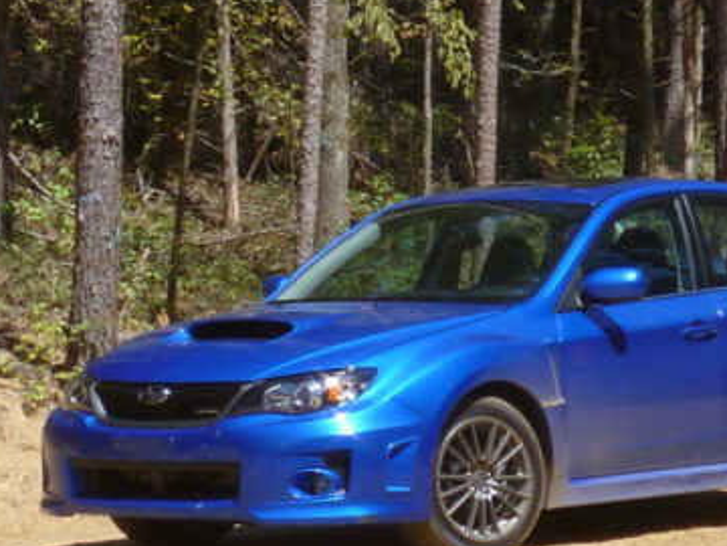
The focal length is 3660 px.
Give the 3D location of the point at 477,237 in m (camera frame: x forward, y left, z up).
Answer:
(17.51, -0.55, 0.17)

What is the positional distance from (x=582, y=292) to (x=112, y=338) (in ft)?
35.4

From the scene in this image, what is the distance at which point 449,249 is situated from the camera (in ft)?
57.6

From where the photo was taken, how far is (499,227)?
1760cm

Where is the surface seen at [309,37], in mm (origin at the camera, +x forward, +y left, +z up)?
(34434, 504, 2216)

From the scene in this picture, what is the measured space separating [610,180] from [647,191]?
440mm

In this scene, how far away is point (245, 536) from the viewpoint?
717 inches

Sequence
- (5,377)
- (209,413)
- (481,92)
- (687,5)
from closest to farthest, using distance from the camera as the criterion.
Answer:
(209,413) → (5,377) → (481,92) → (687,5)

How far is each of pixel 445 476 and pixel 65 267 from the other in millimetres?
20145

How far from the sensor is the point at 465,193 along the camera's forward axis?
18.4m

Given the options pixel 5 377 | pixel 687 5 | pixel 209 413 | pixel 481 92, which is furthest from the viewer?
pixel 687 5

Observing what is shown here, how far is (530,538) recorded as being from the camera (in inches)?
693

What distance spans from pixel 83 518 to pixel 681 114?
35.1 m

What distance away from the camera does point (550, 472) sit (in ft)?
53.8

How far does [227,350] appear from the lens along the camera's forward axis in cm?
1593

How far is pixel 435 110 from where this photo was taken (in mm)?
55184

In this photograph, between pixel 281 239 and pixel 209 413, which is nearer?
pixel 209 413

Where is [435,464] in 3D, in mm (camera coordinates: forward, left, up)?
(15517, -304, -809)

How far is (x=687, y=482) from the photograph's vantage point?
1740 cm

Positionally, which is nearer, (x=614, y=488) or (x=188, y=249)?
(x=614, y=488)

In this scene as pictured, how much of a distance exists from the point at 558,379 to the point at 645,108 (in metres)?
38.1

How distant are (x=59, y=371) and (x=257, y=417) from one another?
12326 millimetres

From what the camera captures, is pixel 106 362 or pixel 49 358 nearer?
pixel 106 362
